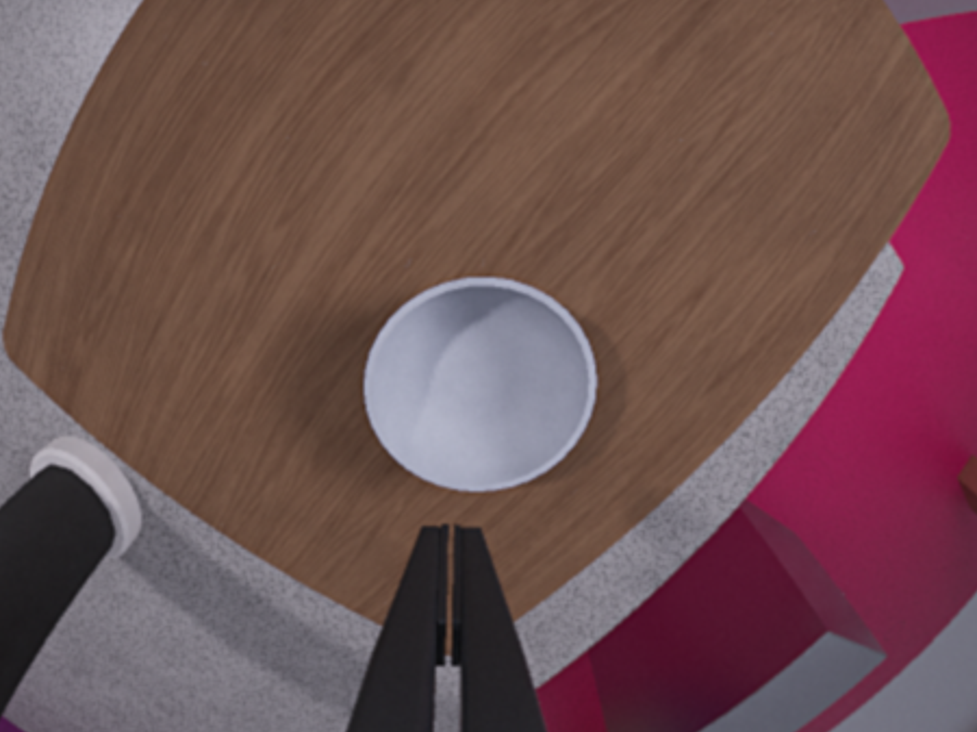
Q: How much reach is still needed along the approach axis to get level with the bowl at pixel [480, 383]?
a) 2 inches
b) 5 inches
A: b) 5 inches
Q: Work out how far the gripper fingertips are from the spot at [381, 509].
a) 11 inches
b) 6 inches
c) 22 inches
A: b) 6 inches
Q: how much further forward from the jaw tips to the spot at [261, 7]
a) 9 inches
b) 5 inches
A: b) 5 inches
Q: Would the hand remain short of the spot at [506, 511] following a 6 inches forward move along its axis?
a) No
b) Yes
A: a) No
Q: Right or left: which way to slide the gripper toward the bowl at pixel [480, 383]?
a) left
b) right
A: b) right
Q: Move the end effector until it points at the spot at [261, 7] — how far in each direction, sideways and vertical?
a) right by 3 inches, up by 7 inches
b) left by 3 inches, up by 7 inches
c) right by 3 inches, down by 7 inches
d) left by 3 inches, down by 7 inches
A: b) left by 3 inches, up by 7 inches
Q: Is the spot at [506, 511] positioned to the left or right of the gripper in this frame?
a) left
b) right
A: b) right
